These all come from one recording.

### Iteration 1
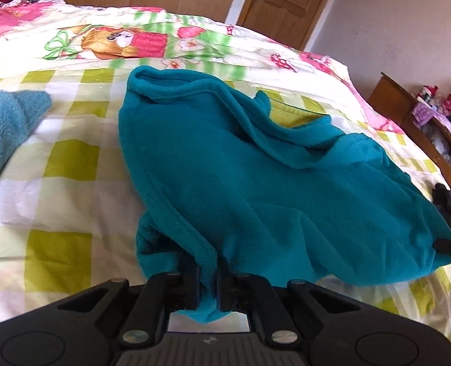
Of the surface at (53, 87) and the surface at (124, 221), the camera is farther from the surface at (53, 87).
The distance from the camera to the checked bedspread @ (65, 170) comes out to 8 in.
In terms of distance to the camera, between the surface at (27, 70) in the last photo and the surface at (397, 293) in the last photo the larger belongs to the surface at (27, 70) in the last photo.

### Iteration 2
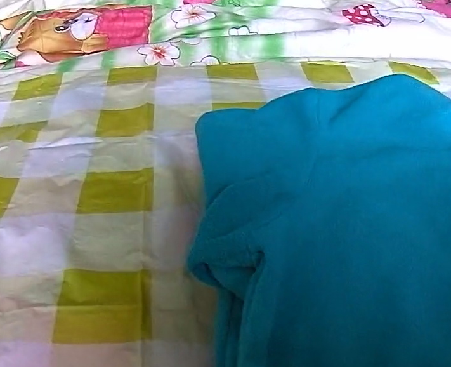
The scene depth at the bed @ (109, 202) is 13 in.
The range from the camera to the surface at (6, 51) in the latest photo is 23 in.
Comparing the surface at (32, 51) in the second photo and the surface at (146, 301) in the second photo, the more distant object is the surface at (32, 51) in the second photo.
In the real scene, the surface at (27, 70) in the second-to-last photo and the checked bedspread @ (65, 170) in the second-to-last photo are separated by 12 in, point to point.
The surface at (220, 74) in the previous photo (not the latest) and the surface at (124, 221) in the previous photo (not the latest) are 15 in apart.
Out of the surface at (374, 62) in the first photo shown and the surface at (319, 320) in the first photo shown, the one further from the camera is the surface at (374, 62) in the first photo shown.
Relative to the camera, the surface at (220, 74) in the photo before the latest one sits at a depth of 19 in.
